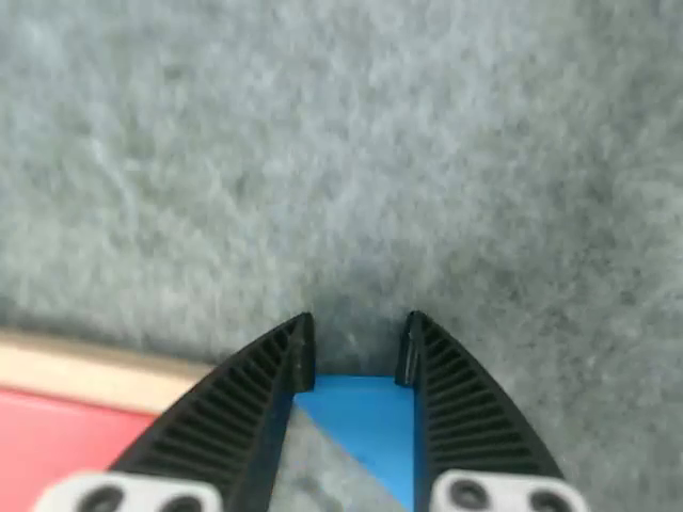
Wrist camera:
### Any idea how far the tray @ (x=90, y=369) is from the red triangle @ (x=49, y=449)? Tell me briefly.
2.2 cm

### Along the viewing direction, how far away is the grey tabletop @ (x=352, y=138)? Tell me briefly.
About 11.5 cm.

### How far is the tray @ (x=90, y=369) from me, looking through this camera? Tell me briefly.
The depth is 11.1 cm.

